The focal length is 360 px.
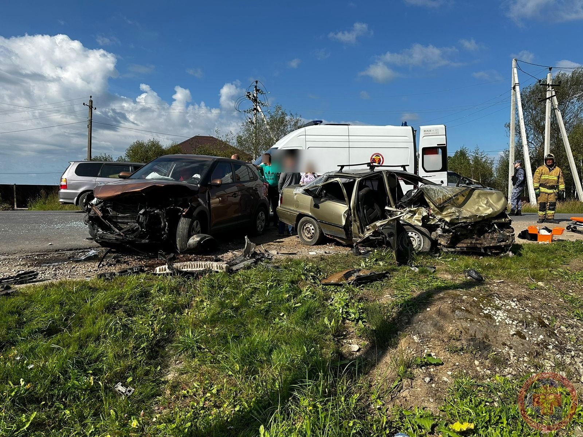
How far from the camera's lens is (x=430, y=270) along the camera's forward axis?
517 centimetres

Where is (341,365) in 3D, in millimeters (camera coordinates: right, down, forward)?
(409, 1213, 2969)

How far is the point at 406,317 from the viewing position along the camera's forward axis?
367 cm

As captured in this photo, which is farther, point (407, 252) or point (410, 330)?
point (407, 252)

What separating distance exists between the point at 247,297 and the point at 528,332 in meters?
2.84

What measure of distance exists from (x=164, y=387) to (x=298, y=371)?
1.05 metres

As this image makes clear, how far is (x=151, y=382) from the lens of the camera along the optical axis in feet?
9.20

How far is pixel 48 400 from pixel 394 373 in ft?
8.40

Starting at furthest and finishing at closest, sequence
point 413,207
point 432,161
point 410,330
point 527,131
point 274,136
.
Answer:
point 527,131
point 274,136
point 432,161
point 413,207
point 410,330

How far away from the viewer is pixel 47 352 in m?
2.97

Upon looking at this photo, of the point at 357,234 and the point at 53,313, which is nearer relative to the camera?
the point at 53,313

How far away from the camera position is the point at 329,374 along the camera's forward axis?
2.74m

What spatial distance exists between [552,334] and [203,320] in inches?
131

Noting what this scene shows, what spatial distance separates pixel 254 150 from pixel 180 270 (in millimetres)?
22888

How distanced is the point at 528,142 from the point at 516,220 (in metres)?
27.2

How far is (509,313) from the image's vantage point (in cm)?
363

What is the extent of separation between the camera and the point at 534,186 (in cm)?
1012

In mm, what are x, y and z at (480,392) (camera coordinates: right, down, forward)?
(1370, 1262, 2615)

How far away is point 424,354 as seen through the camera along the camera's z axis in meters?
3.11

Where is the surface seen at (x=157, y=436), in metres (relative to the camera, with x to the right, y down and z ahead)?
(-0.84, 1.37, 2.27)

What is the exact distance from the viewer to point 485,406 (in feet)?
8.14

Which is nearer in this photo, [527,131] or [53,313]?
[53,313]

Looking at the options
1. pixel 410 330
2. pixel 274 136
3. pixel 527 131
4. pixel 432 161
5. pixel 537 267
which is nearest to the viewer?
pixel 410 330
